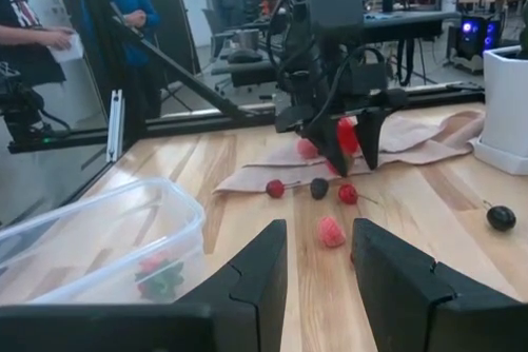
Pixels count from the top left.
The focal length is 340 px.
Relative to the black berry located at (501, 216), is the gripper positioned on the left or the right in this image?
=> Left
Which direction, right or left, gets the black berry located at (501, 216) over to the red strawberry located at (273, 187)?
=> Left
